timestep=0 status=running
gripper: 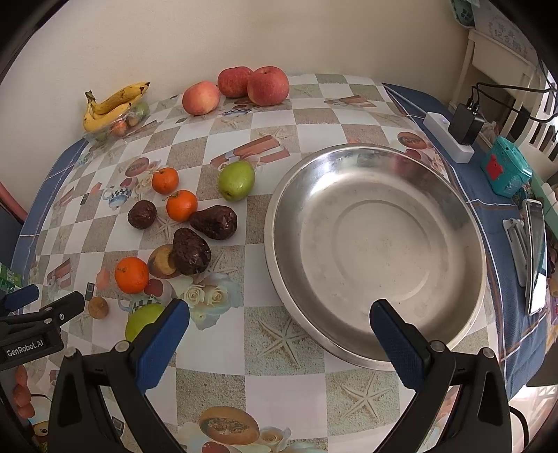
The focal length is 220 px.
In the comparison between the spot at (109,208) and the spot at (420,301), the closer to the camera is the spot at (420,301).
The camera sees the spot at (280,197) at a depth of 7.3 inches.
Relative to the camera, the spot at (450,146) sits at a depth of 9.7 inches.
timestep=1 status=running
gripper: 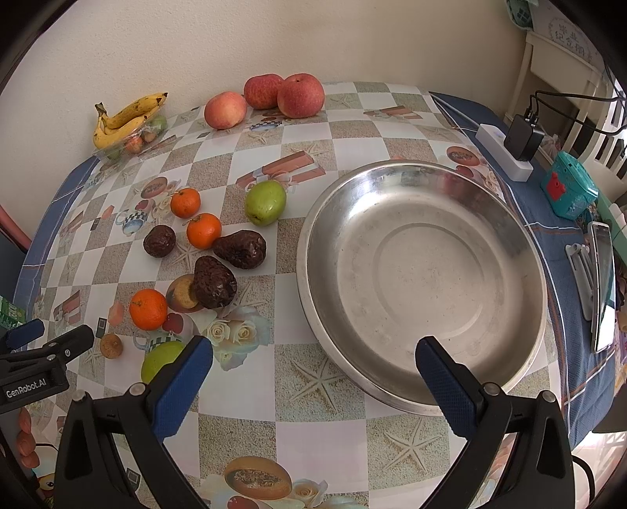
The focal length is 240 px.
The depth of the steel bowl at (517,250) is 6.8 inches.
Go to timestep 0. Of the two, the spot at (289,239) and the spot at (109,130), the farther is the spot at (109,130).
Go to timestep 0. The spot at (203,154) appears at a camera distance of 10.5 inches.
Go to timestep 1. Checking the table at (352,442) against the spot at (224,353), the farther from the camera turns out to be the spot at (224,353).
